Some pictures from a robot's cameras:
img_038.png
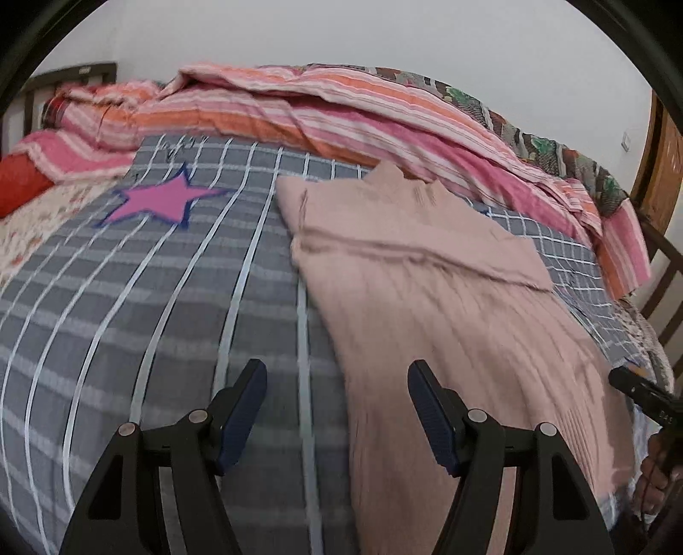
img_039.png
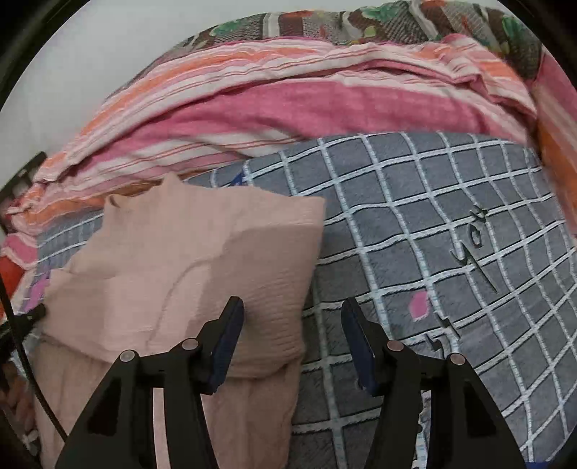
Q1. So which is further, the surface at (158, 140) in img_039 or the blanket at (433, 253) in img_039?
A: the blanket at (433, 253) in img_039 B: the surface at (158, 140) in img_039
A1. B: the surface at (158, 140) in img_039

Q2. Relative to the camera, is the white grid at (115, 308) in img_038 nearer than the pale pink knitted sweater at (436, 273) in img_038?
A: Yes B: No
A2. A: Yes

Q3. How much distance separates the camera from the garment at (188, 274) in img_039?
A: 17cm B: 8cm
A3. A: 17cm

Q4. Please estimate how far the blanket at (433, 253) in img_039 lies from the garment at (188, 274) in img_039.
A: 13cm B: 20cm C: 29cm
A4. B: 20cm

